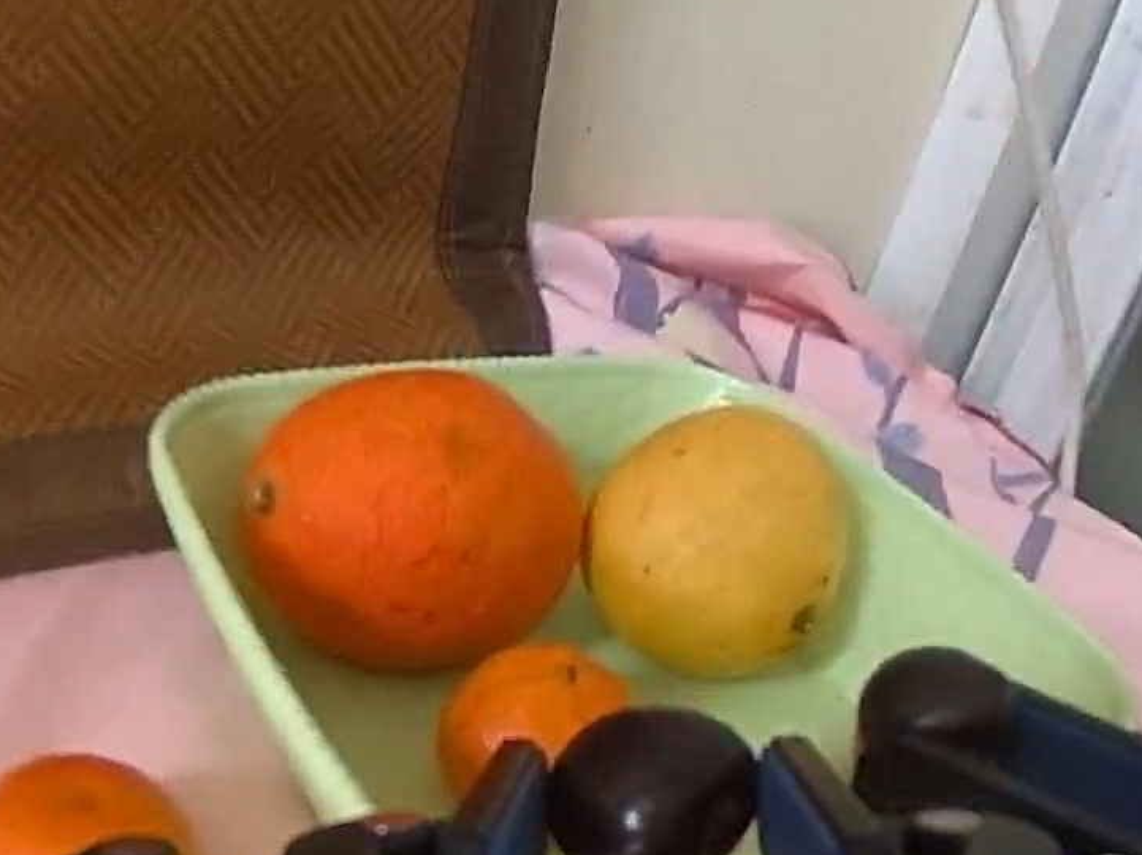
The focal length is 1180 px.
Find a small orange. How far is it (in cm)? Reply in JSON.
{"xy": [542, 694], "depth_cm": 21.4}
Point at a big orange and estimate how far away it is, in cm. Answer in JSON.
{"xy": [409, 515], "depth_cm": 22.4}
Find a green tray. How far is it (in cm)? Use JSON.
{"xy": [963, 588], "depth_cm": 27.8}
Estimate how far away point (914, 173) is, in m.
0.567
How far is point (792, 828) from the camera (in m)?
0.123
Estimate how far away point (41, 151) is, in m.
0.278
